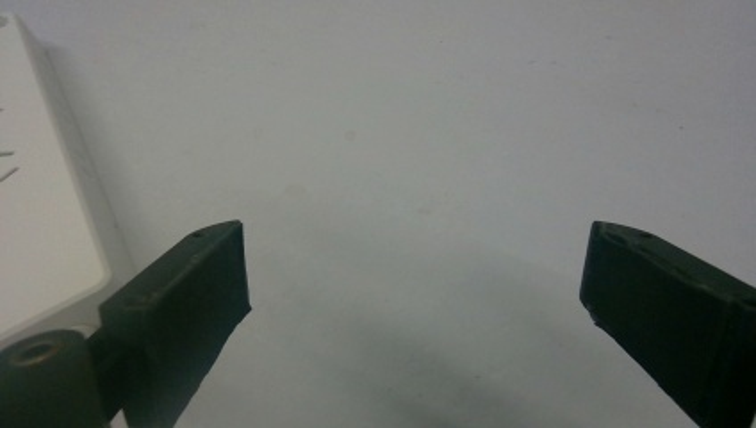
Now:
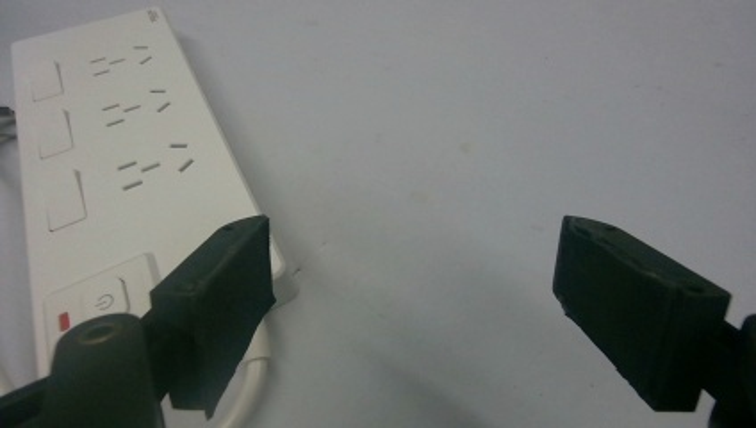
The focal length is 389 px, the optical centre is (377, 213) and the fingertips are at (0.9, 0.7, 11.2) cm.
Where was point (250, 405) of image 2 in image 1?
out of view
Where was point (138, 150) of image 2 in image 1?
out of view
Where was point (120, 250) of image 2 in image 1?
out of view
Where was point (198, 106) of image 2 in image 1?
[37, 110]
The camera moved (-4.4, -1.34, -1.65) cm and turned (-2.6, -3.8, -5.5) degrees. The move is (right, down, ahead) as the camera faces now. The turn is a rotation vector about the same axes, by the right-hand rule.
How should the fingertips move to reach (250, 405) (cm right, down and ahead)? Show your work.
In image 1: out of view, so can't triangulate
Depth by eye: about 13.5 cm
Right of the camera = (x - centre x) * depth / focal length = (250 - 377) * 13.5 / 389 = -4.4 cm
Down from the camera = (y - centre y) * depth / focal length = (405 - 213) * 13.5 / 389 = 6.7 cm
From the fingertips = (right, down, depth) - fingertips = (-4.4, 6.7, 13.5) - (0.9, 0.7, 11.2) = (-5.3, 6.0, 2.3) cm
Between the fingers? no
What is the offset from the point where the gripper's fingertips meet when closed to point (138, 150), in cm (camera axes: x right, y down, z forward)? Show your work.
In image 1: out of view, so can't triangulate
Depth by eye: about 17.8 cm
Right of the camera = (x - centre x) * depth / focal length = (138 - 377) * 17.8 / 389 = -10.9 cm
Down from the camera = (y - centre y) * depth / focal length = (150 - 213) * 17.8 / 389 = -2.9 cm
From the fingertips = (right, down, depth) - fingertips = (-10.9, -2.9, 17.8) - (0.9, 0.7, 11.2) = (-11.8, -3.6, 6.6) cm
Between the fingers? no
